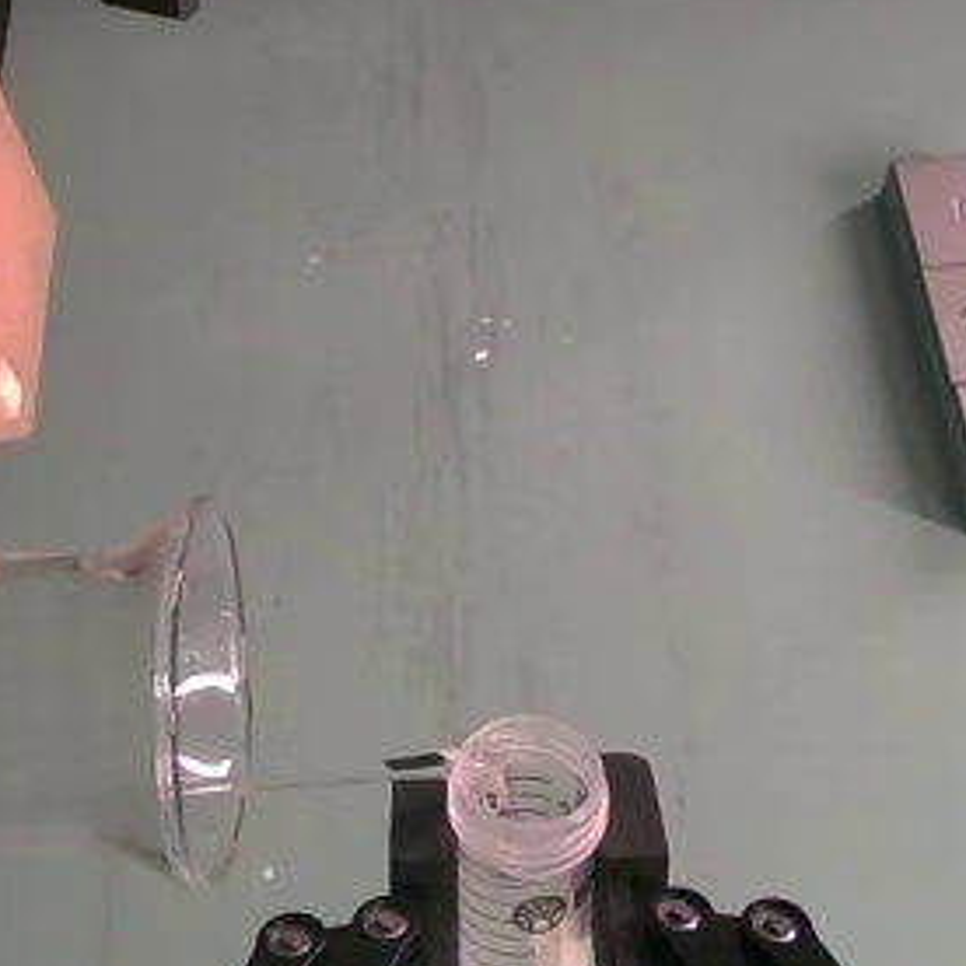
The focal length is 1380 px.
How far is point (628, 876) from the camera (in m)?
0.14
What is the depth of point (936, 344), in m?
0.85
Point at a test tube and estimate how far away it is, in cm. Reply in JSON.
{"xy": [523, 771], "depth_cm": 15.1}
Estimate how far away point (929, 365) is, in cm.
86.0
